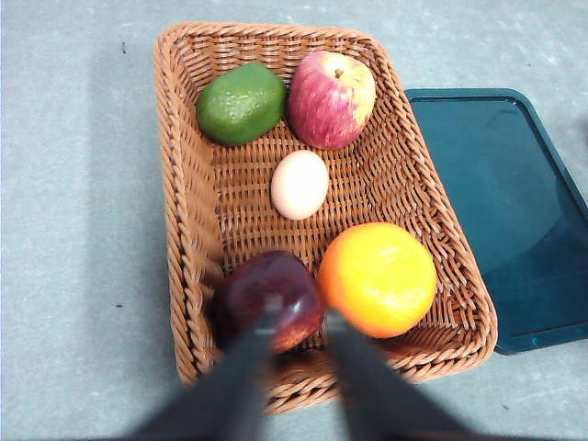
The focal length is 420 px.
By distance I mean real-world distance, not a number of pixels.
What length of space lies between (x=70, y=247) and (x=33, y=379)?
0.090m

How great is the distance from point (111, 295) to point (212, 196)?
9.9 centimetres

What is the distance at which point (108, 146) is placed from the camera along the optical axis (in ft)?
1.135

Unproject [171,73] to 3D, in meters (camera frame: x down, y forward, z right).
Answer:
(-0.108, 0.308, -0.099)

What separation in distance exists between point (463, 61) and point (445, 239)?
0.296m

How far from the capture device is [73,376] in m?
0.262

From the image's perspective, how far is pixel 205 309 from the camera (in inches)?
9.59

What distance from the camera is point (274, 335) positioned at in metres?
0.108

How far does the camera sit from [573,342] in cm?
34.4

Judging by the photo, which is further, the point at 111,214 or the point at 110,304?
the point at 111,214

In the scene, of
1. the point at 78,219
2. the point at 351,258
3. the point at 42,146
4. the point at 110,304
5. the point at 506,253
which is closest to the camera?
the point at 351,258

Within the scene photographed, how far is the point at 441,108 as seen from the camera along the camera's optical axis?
1.444 ft

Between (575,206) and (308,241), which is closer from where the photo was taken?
(308,241)

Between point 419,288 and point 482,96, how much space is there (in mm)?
293

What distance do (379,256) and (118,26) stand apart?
0.348 m

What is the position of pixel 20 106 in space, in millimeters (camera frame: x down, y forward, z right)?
(-95, 348, -237)

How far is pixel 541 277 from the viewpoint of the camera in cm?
36.3

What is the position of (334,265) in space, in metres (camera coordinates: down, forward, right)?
(0.030, 0.268, 0.019)

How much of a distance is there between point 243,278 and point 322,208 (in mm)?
121

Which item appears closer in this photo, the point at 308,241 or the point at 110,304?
the point at 110,304

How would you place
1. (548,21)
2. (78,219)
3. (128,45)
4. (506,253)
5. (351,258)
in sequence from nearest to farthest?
(351,258), (78,219), (506,253), (128,45), (548,21)

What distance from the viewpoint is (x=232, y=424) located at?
71mm

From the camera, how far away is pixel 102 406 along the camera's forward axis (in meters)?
0.257
